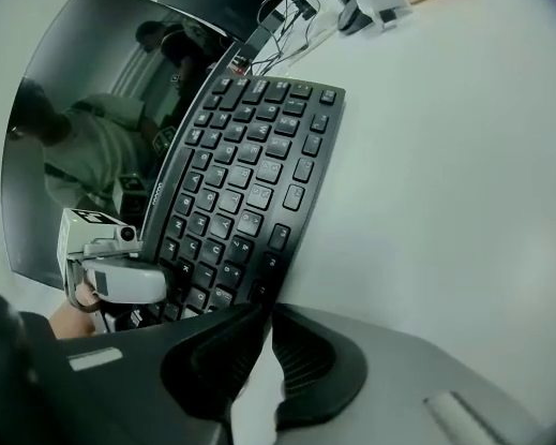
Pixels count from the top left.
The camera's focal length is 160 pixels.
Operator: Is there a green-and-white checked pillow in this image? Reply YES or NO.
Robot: NO
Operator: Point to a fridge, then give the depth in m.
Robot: no fridge in view
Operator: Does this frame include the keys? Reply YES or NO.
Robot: YES
